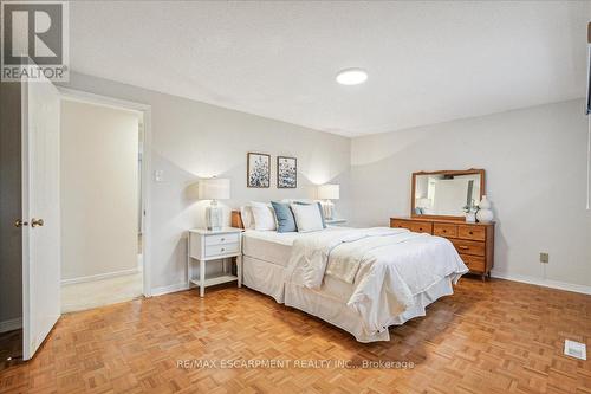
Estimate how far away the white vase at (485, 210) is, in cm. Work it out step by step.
Edges: (485, 195), (485, 223)
Physical size ~ 39.3 cm
Apparent size = 223 - 195 = 28 px
Focal length ~ 290 px
Distance from the camera = focal length * physical size / apparent size = 290 * 39.3 / 28 = 407.0 cm
